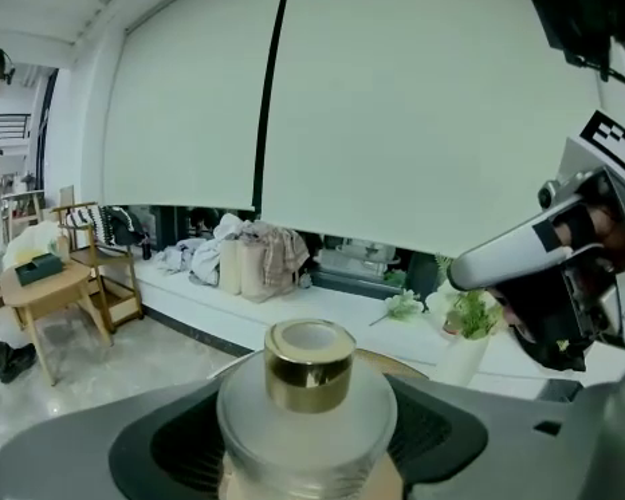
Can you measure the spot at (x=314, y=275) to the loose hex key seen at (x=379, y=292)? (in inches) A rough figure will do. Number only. not visible
Can the camera see the container right now? Write 1 for yes and 0 for no. 1
Is the spot at (x=416, y=148) at a shallower depth than the spot at (x=230, y=203)? Write 1 for yes and 0 for no. 1
